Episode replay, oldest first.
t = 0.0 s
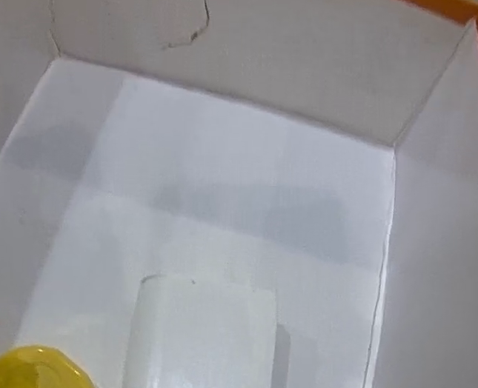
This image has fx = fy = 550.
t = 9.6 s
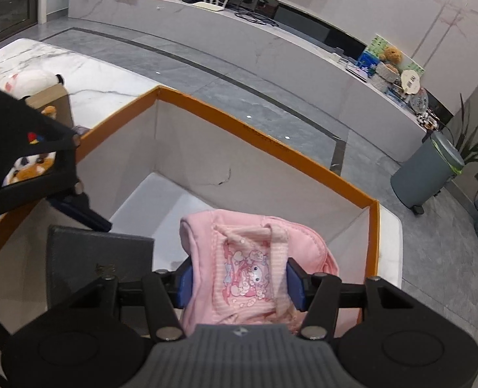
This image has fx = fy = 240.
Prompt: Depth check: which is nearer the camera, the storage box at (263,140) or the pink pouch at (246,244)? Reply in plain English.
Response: Closer: the pink pouch

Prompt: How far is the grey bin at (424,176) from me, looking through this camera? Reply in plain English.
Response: It's about 962 millimetres away.

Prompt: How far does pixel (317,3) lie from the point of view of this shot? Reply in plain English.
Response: Pixel (317,3) sits about 1127 millimetres away.

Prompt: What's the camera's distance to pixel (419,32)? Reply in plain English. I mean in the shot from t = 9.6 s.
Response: It's roughly 922 millimetres from the lens.

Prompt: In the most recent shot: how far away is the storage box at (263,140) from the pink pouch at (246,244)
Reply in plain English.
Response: My estimate is 89 millimetres.

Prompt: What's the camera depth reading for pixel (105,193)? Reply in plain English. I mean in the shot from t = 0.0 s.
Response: Close to 267 millimetres.

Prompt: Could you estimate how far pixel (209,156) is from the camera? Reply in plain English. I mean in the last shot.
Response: 224 millimetres.

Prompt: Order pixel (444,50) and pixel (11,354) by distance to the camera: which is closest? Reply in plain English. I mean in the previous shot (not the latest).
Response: The nearer one is pixel (11,354).

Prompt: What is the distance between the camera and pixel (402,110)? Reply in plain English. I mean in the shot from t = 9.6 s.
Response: Roughly 1145 millimetres.

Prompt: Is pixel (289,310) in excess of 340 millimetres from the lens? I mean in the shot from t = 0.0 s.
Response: no

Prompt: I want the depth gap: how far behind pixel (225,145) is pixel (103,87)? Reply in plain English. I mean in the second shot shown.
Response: Pixel (103,87) is farther by 138 millimetres.

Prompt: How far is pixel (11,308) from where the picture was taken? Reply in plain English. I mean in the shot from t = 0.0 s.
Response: The depth is 227 millimetres.

